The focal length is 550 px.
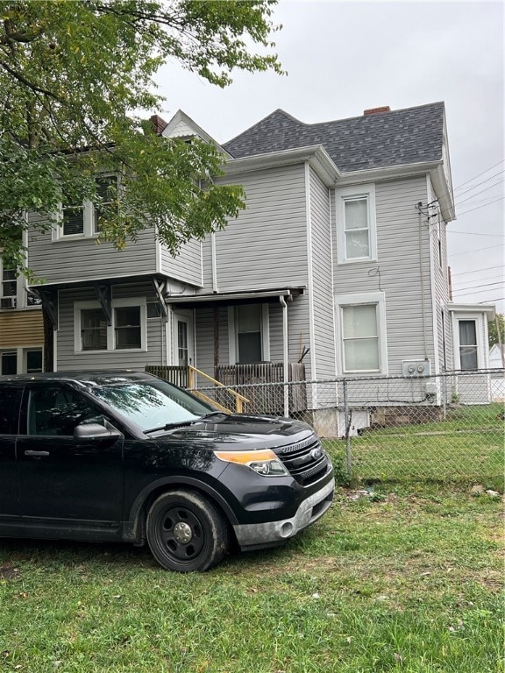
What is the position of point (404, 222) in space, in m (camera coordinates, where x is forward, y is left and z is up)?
(14.66, -4.08, 3.07)

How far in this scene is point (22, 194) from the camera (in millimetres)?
9812

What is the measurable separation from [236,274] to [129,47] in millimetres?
5865

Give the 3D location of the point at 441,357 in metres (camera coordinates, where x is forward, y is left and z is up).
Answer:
(15.55, -5.37, -0.59)

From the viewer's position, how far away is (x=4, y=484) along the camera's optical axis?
5070 millimetres

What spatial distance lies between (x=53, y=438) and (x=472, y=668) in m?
3.77

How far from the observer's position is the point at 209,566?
4371mm

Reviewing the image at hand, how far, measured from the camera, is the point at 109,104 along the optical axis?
9938mm

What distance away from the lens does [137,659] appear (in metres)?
3.06

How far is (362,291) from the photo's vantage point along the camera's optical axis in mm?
15023

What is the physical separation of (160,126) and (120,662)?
1583 centimetres

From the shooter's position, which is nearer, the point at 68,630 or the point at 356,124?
the point at 68,630

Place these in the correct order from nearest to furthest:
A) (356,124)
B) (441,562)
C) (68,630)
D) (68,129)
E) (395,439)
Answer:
(68,630) → (441,562) → (395,439) → (68,129) → (356,124)

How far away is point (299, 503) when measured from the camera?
458cm

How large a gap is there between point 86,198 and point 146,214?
147cm

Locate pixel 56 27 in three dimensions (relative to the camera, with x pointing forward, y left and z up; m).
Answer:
(8.33, 2.98, 4.71)

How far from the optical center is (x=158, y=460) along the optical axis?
181 inches

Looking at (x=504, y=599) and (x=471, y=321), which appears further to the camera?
(x=471, y=321)

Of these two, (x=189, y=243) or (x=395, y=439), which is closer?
(x=395, y=439)

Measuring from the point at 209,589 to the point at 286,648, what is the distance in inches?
42.4

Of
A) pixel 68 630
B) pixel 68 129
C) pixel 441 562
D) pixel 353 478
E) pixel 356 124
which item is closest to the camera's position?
pixel 68 630

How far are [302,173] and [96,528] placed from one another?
36.5 ft

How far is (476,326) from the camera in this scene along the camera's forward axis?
18.6m
